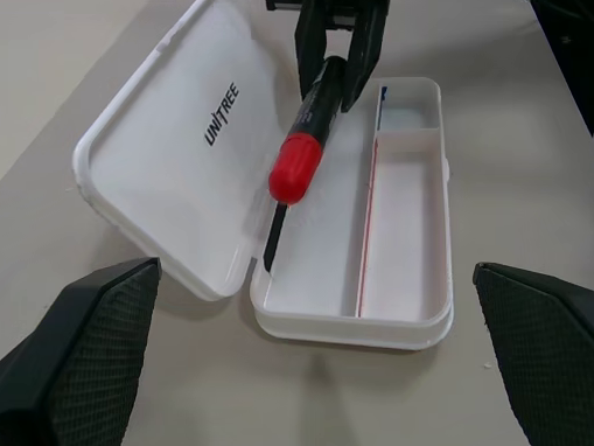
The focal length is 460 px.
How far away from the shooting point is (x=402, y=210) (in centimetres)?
25.5

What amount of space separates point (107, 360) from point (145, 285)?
0.023 metres

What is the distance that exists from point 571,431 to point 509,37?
15.08 inches

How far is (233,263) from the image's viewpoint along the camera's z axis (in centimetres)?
23.3

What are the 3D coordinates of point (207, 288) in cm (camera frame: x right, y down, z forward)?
(-4.1, 3.0, 21.0)

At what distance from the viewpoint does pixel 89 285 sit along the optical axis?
0.078m

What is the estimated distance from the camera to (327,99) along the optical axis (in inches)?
9.28

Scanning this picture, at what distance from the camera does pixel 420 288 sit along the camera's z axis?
21.8 cm

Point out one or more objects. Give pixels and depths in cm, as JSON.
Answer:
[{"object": "pencil case", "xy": [195, 164], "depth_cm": 23.1}]

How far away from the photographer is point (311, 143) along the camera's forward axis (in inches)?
8.27

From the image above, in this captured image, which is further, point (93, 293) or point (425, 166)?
point (425, 166)

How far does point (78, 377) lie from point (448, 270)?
17.7 centimetres

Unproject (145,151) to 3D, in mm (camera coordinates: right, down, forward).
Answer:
(-67, -32, 205)

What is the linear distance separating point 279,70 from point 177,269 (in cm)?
18.0

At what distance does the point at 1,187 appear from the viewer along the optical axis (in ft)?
1.149

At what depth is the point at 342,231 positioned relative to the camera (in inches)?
9.85

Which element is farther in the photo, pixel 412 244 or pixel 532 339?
pixel 412 244

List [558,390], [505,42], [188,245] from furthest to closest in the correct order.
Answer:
[505,42]
[188,245]
[558,390]
